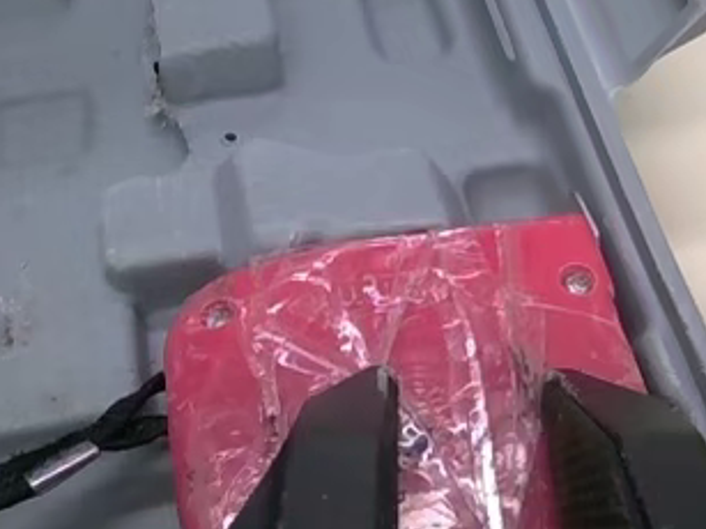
- Compare the depth of the spot at [56, 261] and the spot at [274, 408]. Which is farther? Answer in a sentence.
- Of the spot at [56, 261] and the spot at [274, 408], the one sitting further away is the spot at [56, 261].
- For the spot at [288, 369] and the spot at [134, 97], whose distance to the camera is larger? Answer in a sentence.
- Measured from the camera, the farther of the spot at [288, 369] and the spot at [134, 97] is the spot at [134, 97].
- How far from the camera would you say the spot at [578, 150] is? [centimetres] Round it. Answer in a sentence.
- The depth at the spot at [578, 150] is 13 centimetres.
- What is the depth value of the spot at [385, 242]? [centimetres] Round it. Answer in a sentence.
- Along the camera's viewing axis, the spot at [385, 242] is 12 centimetres out.
- Could you check if the spot at [189, 514] is closer to the camera than 20 centimetres? True or false?
- true
